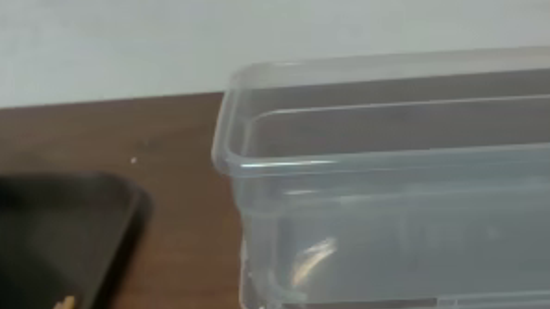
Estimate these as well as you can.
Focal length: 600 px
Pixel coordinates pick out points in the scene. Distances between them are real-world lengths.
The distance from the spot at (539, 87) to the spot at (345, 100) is 129 millimetres.
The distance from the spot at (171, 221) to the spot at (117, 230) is 37 millimetres.
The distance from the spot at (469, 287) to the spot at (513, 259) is 29 millimetres.
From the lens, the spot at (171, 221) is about 428 millimetres away.
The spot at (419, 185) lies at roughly 287 millimetres from the camera.
